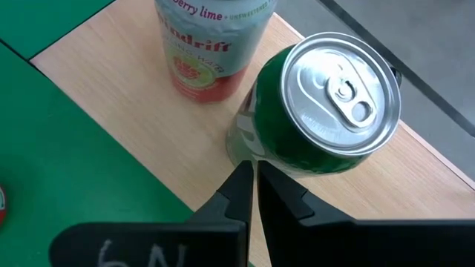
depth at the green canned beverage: 10.3 cm
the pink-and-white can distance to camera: 12.3 cm
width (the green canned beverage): 6.9 cm
